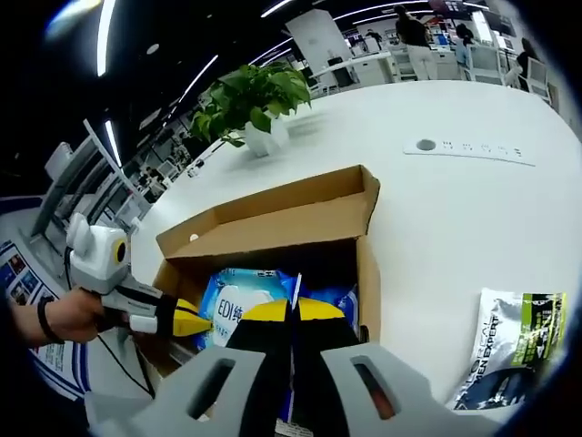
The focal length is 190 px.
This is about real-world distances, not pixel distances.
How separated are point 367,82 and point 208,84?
15.672ft

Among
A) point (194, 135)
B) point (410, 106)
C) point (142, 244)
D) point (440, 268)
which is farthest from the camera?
point (142, 244)

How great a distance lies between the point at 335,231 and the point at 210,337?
7.01 inches

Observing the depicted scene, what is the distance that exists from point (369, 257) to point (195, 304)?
291mm

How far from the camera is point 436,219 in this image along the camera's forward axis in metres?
0.185

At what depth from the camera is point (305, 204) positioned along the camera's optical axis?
0.299 m

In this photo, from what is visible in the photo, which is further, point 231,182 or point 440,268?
point 231,182

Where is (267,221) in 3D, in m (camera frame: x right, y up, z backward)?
(-0.034, -0.009, -0.271)

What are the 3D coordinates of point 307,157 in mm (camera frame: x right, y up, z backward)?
(38, 139, -443)

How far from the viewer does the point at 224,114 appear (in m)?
0.436

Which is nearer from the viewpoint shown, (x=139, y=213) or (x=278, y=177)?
(x=278, y=177)

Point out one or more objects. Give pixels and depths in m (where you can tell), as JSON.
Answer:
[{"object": "lid", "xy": [273, 214]}, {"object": "white table", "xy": [455, 208], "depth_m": 0.177}, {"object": "box wall", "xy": [367, 282], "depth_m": 0.103}]

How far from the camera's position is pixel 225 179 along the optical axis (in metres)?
0.626

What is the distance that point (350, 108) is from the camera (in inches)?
22.18

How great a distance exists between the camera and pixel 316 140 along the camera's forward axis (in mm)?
490

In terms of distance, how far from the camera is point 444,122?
0.289 meters

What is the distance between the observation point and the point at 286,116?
0.857 meters

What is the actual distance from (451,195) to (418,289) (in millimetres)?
140
